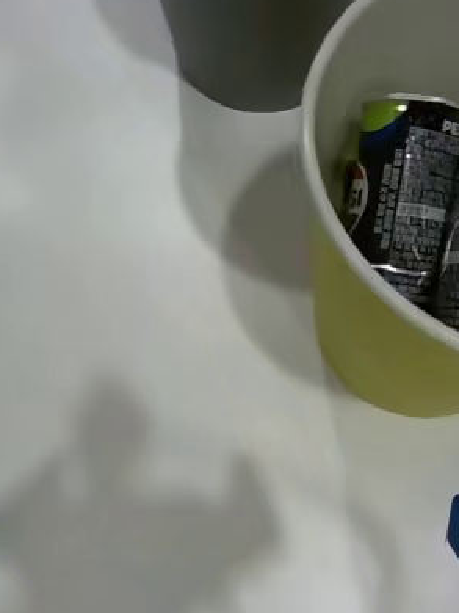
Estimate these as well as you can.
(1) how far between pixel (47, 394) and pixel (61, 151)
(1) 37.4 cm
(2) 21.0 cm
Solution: 2
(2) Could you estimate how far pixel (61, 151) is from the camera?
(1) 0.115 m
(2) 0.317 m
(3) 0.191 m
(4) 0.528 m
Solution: 4
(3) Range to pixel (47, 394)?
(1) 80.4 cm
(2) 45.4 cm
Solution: 2
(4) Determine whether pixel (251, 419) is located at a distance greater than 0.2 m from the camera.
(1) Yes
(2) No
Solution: 1
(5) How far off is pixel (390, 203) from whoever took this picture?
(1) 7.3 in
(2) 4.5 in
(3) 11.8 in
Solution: 3
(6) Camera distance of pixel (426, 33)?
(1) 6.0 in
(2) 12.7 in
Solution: 2
